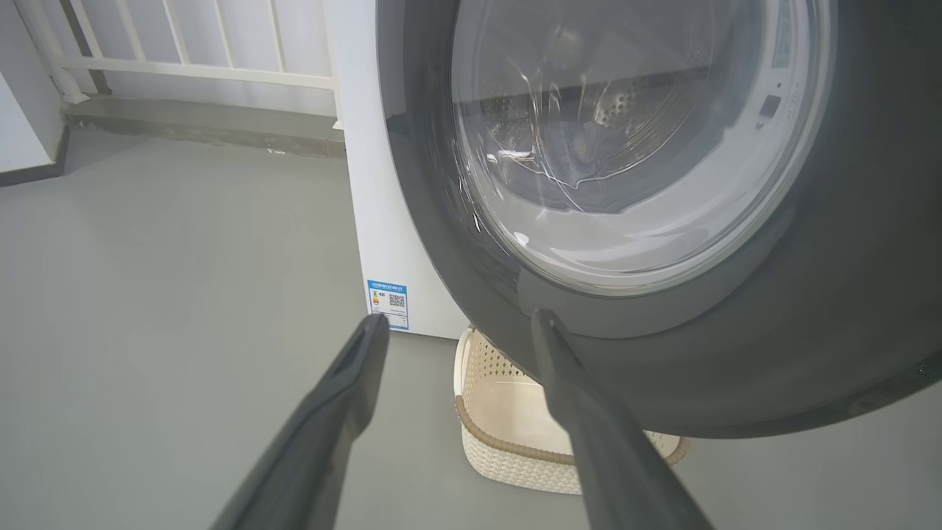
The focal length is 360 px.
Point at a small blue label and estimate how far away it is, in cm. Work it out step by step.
Location: (387, 295)
Endpoints: (369, 305), (407, 305)
Size in the image = 407 - 369 = 38 px
Physical size: about 6.0 cm
Depth = focal length * physical size / size in the image = 360 * 6.0 / 38 = 56.8 cm
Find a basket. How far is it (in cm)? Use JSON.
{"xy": [518, 461], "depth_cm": 36.9}
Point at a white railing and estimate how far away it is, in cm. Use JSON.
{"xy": [312, 79], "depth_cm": 96.9}
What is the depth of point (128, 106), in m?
1.042
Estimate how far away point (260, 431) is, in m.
0.468
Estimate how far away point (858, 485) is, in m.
0.485
